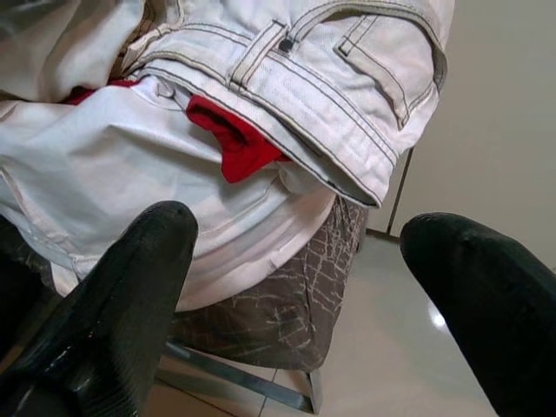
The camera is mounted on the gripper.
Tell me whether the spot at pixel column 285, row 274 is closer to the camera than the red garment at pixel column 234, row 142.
No.

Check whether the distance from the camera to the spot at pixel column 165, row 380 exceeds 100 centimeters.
No.

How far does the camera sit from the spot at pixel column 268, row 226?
~34.0 centimeters.

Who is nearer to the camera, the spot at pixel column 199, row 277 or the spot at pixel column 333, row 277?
The spot at pixel column 199, row 277.

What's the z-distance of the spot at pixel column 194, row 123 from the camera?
~21.9 centimeters.

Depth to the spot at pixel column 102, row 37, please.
~22.1 centimeters.

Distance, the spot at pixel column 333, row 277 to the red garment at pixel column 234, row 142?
~25.7 centimeters.

